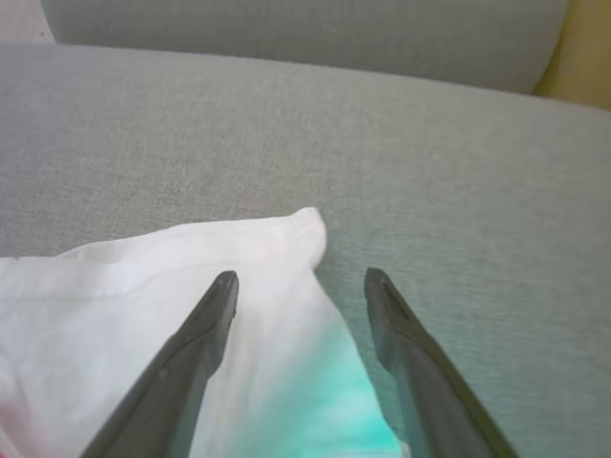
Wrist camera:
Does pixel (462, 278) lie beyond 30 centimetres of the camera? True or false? false
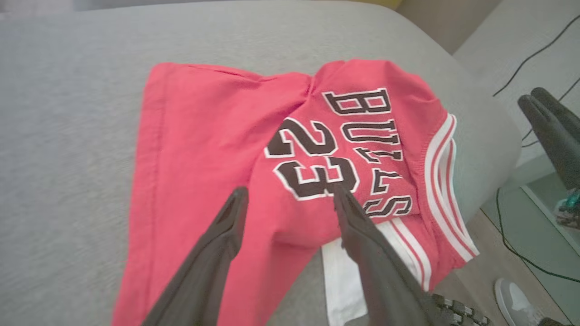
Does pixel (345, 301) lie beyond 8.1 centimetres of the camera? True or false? true
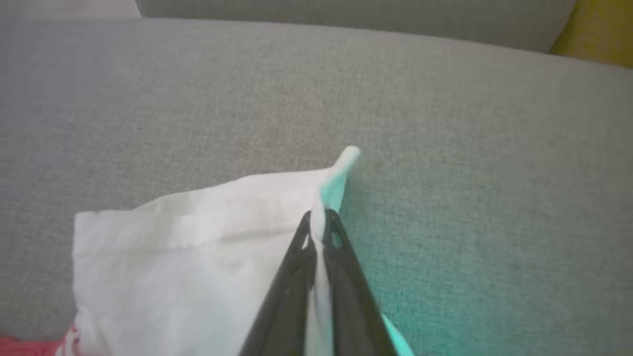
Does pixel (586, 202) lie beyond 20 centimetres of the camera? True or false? false
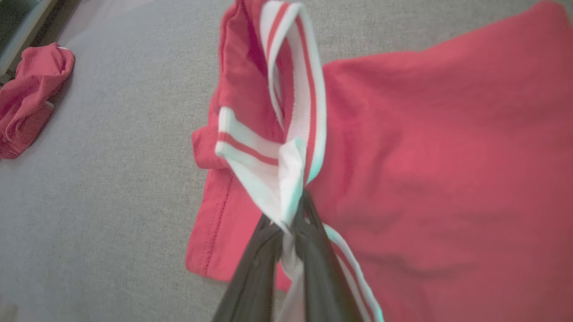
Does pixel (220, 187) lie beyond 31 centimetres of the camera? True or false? false
